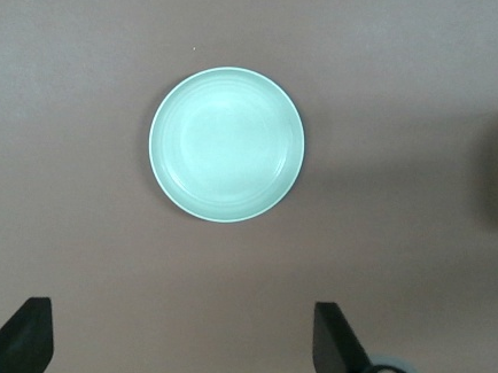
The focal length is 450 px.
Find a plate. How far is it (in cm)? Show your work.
Position in the image: (226, 137)
Edges: (149, 145), (303, 145)
Size in pixels = 303 - 149 = 154 px
True size ≈ 18.2 cm
Depth = focal length * true size / size in pixels = 450 * 18.2 / 154 = 53.2 cm
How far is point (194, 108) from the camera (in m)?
0.534
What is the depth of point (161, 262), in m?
0.566
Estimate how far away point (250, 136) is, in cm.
54.0
